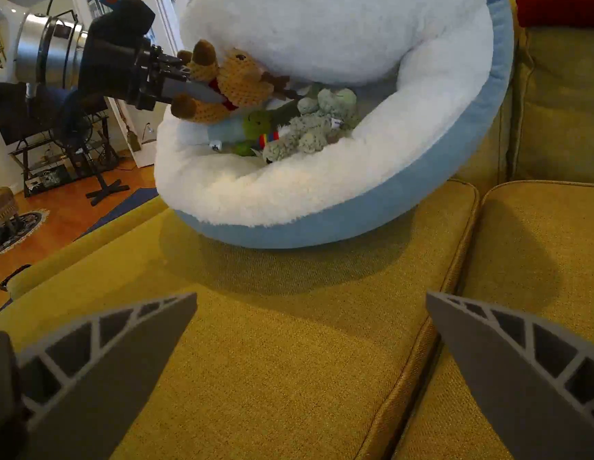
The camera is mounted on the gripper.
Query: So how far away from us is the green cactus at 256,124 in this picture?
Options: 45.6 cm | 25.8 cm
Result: 45.6 cm
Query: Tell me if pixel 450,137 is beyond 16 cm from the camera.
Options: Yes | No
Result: Yes
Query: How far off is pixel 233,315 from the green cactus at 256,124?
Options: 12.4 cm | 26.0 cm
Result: 26.0 cm
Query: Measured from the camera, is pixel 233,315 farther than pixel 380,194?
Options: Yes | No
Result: Yes
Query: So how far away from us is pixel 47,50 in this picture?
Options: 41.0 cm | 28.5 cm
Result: 28.5 cm
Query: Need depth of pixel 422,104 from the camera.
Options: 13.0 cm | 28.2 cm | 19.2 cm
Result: 28.2 cm
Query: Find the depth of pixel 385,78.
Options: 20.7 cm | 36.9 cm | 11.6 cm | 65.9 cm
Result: 36.9 cm
